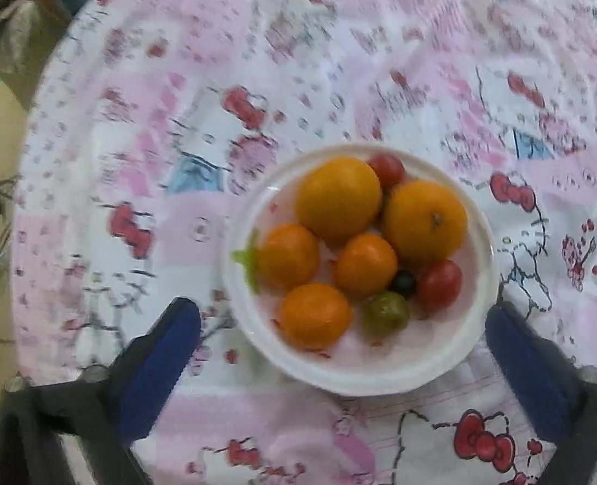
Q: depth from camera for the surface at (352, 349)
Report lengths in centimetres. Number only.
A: 21.9
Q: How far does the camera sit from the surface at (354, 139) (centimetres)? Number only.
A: 29.4
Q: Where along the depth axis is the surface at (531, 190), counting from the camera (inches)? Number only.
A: 9.7
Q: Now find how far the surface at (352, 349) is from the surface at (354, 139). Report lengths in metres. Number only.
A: 0.183
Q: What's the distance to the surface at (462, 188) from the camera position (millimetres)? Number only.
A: 245
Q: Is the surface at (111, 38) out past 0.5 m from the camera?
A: no
